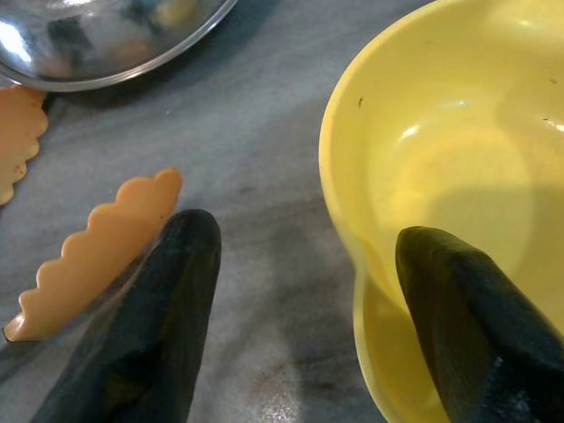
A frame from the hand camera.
camera range to the point at 252,268: 146 millimetres
the point at 260,408 depth beyond the point at 211,278: 34 millimetres
range to the point at 119,258: 138 millimetres
3D distance between the point at 190,100 and the point at 235,229: 74 millimetres
real distance the point at 252,268 to the point at 260,408: 50 millimetres
camera range to the point at 235,229: 154 millimetres
the point at 551,12 z distance from camera: 109 millimetres
depth of the point at 190,100: 184 millimetres
